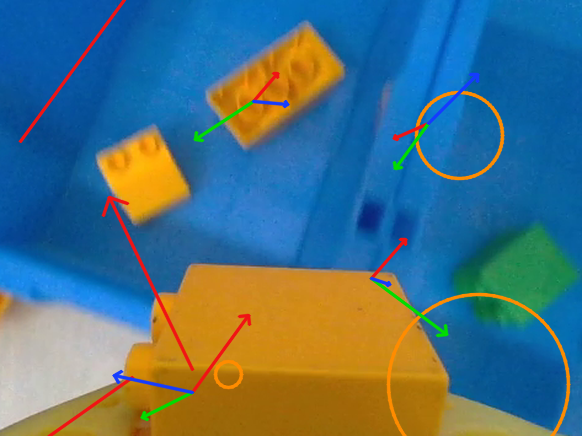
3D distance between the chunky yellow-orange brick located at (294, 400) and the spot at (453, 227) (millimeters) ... 222
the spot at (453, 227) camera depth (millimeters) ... 262
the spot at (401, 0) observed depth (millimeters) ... 216
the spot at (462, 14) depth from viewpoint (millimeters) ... 157
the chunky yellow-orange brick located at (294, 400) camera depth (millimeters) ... 57
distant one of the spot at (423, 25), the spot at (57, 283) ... spot at (57, 283)
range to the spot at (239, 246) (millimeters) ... 249
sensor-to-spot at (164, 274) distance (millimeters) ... 244
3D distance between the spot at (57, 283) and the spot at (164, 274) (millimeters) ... 64
